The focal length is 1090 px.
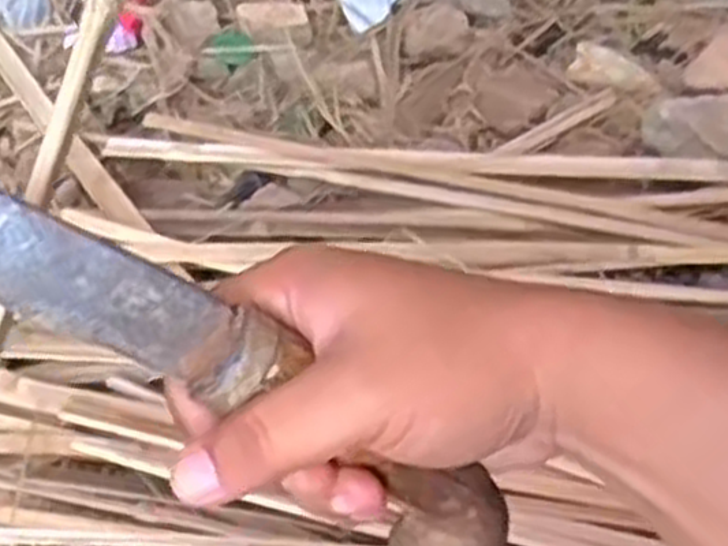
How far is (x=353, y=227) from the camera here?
88.2 cm

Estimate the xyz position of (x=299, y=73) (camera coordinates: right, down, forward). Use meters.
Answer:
(-0.061, -0.190, 1.028)

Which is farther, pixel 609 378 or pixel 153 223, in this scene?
pixel 153 223

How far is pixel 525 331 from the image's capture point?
0.315 metres

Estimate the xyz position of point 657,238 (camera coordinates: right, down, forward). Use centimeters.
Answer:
(23.9, -2.8, 89.7)

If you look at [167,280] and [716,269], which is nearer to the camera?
[167,280]

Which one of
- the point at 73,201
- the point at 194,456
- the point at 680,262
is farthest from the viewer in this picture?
the point at 73,201

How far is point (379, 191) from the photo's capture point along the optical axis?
94.2 cm

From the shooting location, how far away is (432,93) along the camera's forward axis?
1.045m

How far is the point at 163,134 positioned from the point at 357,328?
73.8cm

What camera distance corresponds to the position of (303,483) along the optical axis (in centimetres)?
32.6

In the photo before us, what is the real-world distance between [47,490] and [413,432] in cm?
54.2

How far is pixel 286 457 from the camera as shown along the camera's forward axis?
30.3 centimetres

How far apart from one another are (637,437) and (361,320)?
0.086 m

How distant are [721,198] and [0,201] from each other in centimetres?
74.6

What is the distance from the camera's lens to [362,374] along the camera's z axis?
30.3 cm

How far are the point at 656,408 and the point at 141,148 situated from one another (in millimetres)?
734

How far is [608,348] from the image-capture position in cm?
31.5

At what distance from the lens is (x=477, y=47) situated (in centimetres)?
106.6

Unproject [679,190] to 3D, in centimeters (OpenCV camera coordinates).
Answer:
(26.5, -7.0, 92.6)

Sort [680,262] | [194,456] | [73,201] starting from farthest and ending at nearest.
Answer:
[73,201] > [680,262] > [194,456]

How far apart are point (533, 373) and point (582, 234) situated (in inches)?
23.44
